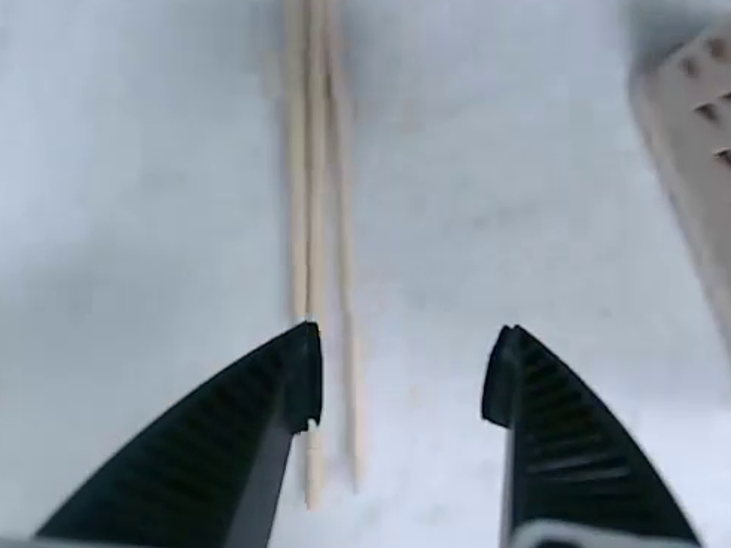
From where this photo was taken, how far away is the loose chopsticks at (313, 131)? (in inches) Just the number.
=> 9.6
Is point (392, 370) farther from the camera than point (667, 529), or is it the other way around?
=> point (392, 370)
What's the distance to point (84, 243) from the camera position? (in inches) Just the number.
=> 9.2
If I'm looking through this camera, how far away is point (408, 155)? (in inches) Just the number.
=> 9.7
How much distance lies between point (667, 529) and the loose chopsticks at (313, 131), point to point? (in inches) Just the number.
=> 7.5
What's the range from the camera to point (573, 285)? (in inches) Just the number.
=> 9.6
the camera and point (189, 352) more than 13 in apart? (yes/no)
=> no
